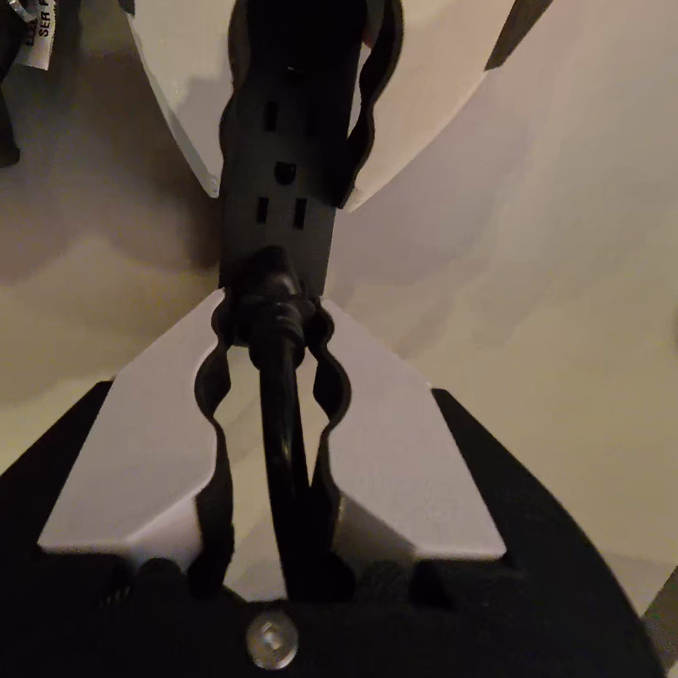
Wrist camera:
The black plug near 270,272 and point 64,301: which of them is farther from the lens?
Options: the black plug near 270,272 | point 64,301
point 64,301
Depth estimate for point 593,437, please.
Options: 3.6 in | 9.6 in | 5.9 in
9.6 in
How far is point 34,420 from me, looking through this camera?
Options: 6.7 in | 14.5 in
6.7 in
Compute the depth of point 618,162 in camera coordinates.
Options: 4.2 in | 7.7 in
7.7 in
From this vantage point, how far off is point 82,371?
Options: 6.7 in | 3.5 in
6.7 in
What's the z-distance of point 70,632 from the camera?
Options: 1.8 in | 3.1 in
1.8 in
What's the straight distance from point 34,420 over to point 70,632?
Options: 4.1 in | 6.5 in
6.5 in
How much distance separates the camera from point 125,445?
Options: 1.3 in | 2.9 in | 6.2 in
2.9 in
